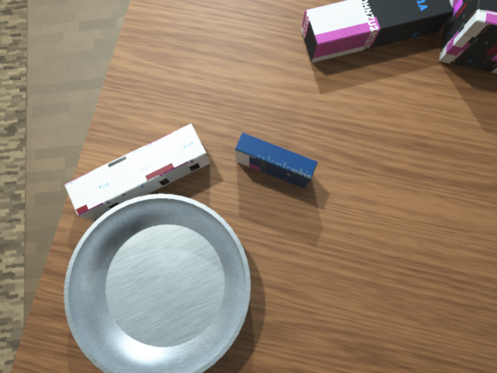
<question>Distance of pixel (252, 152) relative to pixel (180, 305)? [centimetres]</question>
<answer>12.7</answer>
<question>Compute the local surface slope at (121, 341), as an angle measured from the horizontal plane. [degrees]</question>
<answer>37</answer>
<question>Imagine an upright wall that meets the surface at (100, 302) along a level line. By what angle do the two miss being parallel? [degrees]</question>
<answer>55</answer>
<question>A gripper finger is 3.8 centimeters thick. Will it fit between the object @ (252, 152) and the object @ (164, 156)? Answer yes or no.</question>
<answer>no</answer>
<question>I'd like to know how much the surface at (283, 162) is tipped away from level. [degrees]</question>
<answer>1</answer>
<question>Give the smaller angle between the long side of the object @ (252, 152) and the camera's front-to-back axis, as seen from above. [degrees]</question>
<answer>67</answer>
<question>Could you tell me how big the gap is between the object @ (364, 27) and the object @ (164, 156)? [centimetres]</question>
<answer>11.9</answer>
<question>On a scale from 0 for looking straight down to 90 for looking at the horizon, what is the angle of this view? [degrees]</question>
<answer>12</answer>
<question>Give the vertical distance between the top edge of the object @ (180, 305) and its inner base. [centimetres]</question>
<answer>2.6</answer>
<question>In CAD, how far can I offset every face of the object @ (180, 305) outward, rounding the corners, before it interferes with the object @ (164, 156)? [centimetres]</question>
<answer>0.6</answer>
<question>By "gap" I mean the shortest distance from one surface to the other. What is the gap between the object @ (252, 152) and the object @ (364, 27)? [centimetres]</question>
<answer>9.3</answer>
